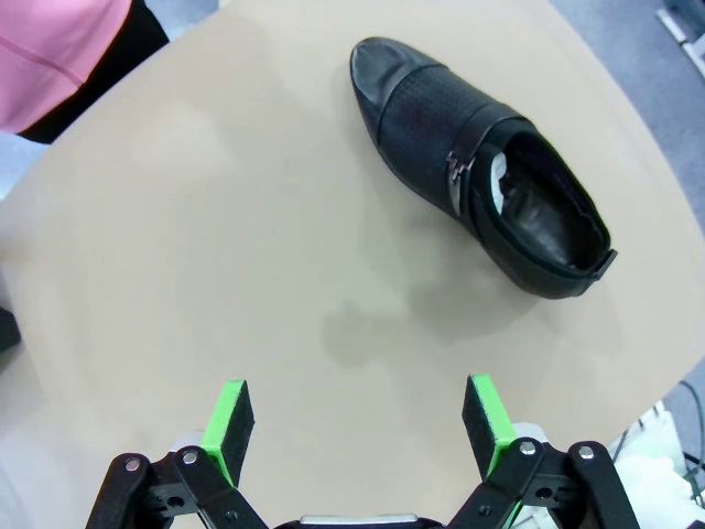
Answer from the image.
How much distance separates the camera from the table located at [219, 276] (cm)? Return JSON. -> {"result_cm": 34.1}
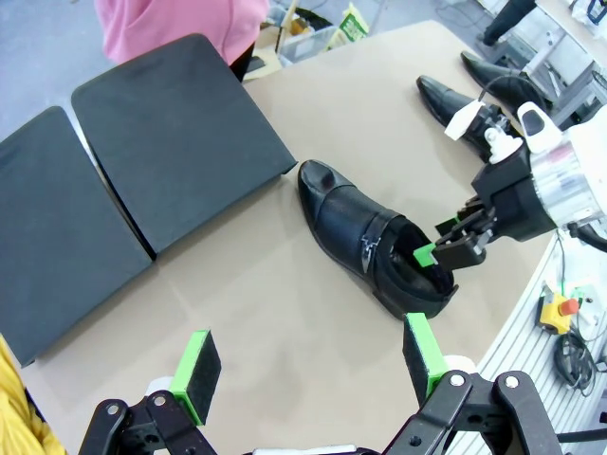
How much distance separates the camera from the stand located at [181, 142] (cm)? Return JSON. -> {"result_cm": 39.5}
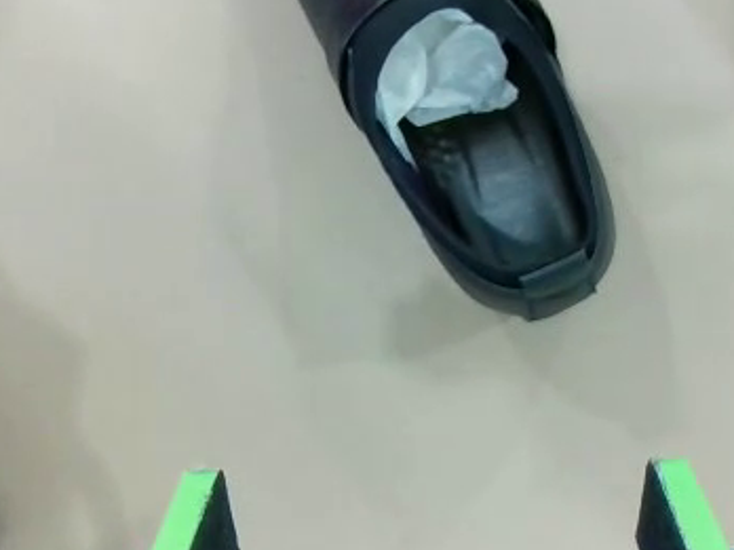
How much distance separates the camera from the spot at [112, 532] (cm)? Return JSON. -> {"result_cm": 38.6}
